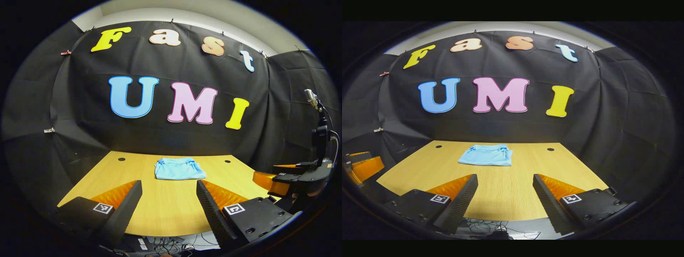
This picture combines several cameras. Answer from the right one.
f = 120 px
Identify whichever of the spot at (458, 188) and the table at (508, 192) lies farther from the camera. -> the table at (508, 192)
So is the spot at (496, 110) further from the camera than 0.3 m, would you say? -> yes
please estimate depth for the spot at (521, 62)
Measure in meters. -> 0.352 m
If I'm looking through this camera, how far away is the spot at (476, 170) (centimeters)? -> 29.8 cm
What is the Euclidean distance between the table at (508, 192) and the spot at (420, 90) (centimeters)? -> 53.0 cm
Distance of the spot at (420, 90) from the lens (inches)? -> 13.2 in
